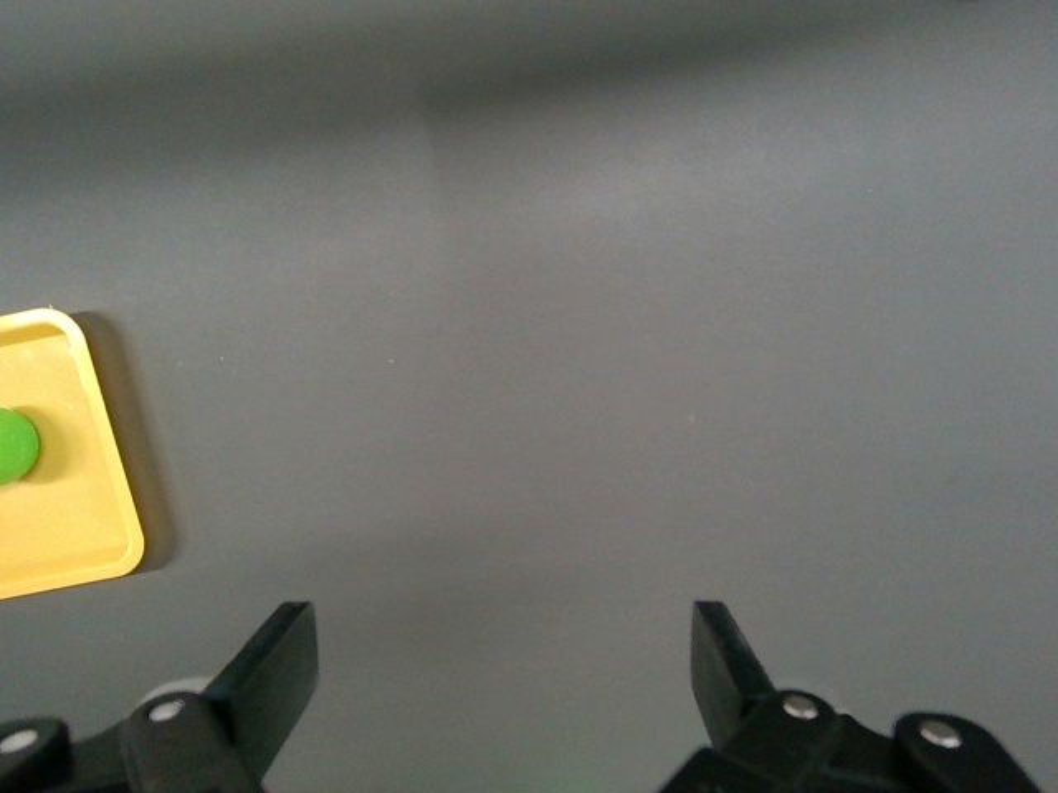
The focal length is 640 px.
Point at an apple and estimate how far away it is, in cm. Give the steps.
Pixel: (14, 446)
Edges: (20, 413), (20, 478)
Apparent size = 478 − 413 = 65 px
Actual size ≈ 6.2 cm
Distance = focal length × actual size / apparent size = 640 × 6.2 / 65 = 61.0 cm
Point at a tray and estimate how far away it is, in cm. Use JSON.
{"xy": [66, 496], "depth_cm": 64.1}
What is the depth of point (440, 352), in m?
0.61
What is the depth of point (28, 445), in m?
0.61
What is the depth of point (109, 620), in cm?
65.6
